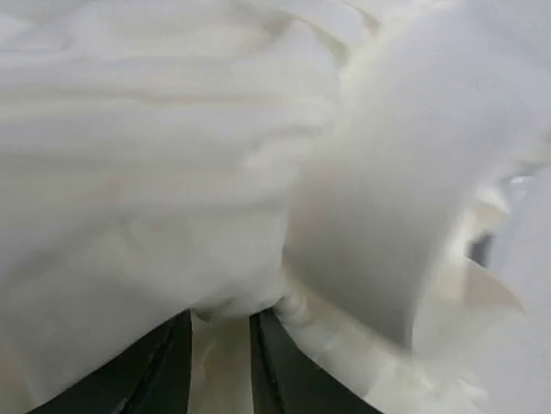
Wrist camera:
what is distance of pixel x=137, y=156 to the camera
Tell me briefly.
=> I'd say 13.2 centimeters.
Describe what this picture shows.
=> A close view of gathered white cloth with a ruffle on the right, and two dark gripper fingers reaching in from the bottom edge.
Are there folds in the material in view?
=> Yes, there are.
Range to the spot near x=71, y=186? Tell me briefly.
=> Maybe 12.9 centimeters.
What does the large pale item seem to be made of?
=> Fabric
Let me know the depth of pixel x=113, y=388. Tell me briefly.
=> Roughly 8.6 centimeters.
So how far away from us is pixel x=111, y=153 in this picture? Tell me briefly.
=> Approximately 13.1 centimeters.
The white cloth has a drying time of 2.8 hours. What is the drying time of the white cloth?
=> The drying time of the white cloth is 2.8 hours.
